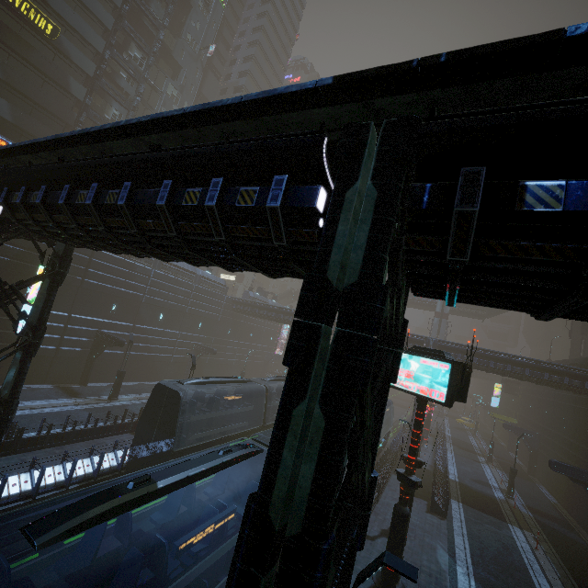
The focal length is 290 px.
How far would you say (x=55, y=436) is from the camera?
1568 centimetres

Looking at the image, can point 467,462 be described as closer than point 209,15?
Yes

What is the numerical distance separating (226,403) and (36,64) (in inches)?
1414

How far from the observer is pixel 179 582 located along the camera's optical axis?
19.4 ft

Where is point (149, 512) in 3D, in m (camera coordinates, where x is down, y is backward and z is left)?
(5.75, -7.75, 3.81)

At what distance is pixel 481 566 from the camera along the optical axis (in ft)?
48.8

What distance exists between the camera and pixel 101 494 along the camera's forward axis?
17.9 ft

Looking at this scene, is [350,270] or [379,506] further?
[379,506]

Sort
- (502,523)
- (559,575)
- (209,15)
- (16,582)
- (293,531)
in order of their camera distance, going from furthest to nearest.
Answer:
(209,15)
(502,523)
(559,575)
(16,582)
(293,531)

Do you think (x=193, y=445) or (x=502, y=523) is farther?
(x=502, y=523)

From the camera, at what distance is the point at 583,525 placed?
2306 cm

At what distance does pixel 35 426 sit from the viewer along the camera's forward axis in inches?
678

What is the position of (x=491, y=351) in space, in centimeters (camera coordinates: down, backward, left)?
(552, -2828, -1905)

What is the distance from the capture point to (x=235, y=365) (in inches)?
1813

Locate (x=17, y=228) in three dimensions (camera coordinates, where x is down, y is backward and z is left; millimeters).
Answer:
(-2669, -11945, 11217)

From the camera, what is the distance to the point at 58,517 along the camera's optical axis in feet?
15.7

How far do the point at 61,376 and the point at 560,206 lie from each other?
107 ft

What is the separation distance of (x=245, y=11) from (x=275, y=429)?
7415cm

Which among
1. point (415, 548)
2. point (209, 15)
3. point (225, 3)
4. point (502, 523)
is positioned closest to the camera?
point (415, 548)

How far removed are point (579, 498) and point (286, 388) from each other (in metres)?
35.1

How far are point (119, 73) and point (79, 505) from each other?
158 feet

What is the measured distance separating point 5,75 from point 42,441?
3163cm

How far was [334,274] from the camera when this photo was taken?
390 cm
